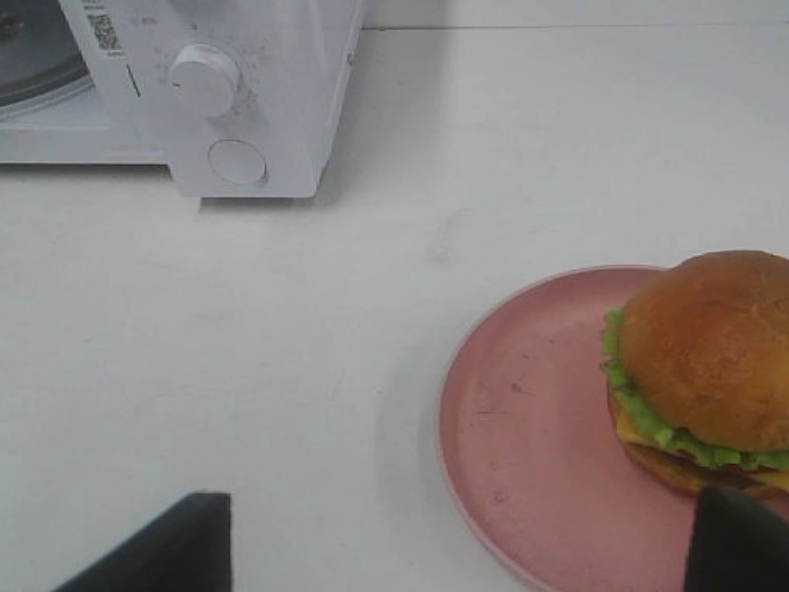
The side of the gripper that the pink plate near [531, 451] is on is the right.
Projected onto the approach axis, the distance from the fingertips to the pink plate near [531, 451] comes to 10.0in.
